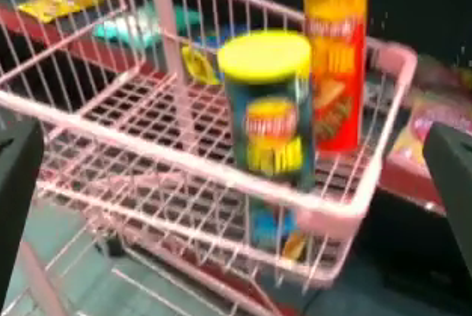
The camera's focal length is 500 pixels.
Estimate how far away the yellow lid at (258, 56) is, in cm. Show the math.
Physical span ≈ 6.6 cm
Edges: (217, 56), (309, 56)
Apparent span = 309 − 217 = 92 px
Distance from the camera = focal length × physical span / apparent span = 500 × 6.6 / 92 = 35.9 cm
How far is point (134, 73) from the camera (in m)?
0.785
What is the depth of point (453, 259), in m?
1.027
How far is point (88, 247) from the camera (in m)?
1.198
